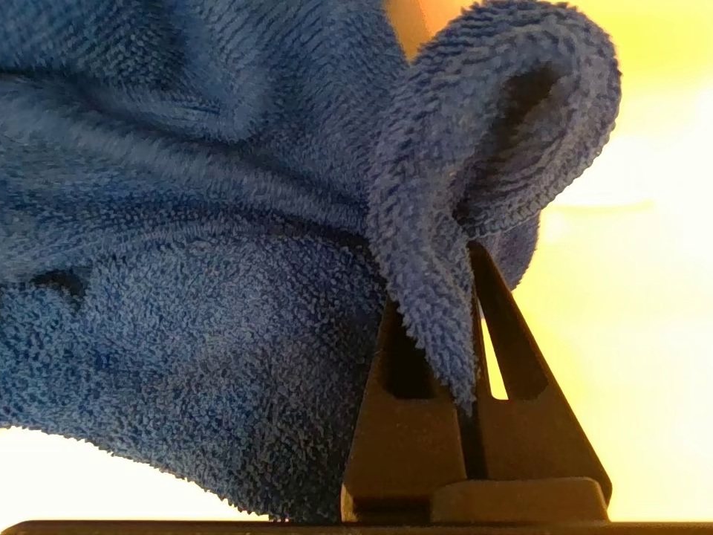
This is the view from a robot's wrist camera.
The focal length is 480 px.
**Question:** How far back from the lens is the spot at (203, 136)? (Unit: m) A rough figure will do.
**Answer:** 0.15

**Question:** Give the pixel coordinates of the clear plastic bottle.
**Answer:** clear plastic bottle not found

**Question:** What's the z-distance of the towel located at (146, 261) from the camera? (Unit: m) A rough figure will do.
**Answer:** 0.16

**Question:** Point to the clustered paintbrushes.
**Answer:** no clustered paintbrushes in view

